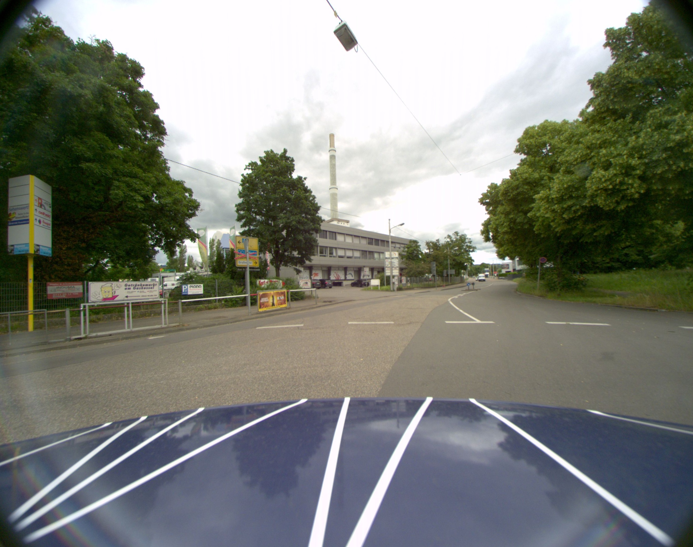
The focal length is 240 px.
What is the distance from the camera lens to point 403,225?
2990 cm

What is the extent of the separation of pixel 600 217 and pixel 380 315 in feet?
38.4

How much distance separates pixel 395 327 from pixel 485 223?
24206mm

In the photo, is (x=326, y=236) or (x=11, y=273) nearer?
(x=11, y=273)

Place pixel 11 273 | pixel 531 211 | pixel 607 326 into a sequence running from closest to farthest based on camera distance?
1. pixel 607 326
2. pixel 11 273
3. pixel 531 211

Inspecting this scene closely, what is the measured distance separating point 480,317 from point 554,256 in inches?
619

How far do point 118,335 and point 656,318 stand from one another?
18961 millimetres

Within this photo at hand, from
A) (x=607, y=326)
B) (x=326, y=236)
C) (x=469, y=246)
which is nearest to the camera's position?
(x=607, y=326)

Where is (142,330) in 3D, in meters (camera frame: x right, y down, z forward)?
(-7.39, 1.94, 8.74)

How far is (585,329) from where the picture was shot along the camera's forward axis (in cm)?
746

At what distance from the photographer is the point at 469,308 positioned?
1276cm

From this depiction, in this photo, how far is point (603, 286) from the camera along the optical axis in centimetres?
2480

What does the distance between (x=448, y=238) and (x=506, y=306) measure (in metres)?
65.2

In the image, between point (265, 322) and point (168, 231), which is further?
point (168, 231)

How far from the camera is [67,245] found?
10406 mm

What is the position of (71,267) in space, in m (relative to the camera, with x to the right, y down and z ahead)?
(-13.27, -0.43, 11.69)

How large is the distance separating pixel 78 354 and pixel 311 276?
1617 inches

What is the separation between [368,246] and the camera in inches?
2229

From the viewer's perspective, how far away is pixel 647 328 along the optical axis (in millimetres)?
7462

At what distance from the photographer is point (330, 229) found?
47.6 meters

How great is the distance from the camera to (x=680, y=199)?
8.91m

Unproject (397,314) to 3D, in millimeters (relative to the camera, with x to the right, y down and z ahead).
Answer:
(2291, 1764, 11184)

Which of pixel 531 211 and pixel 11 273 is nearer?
pixel 11 273
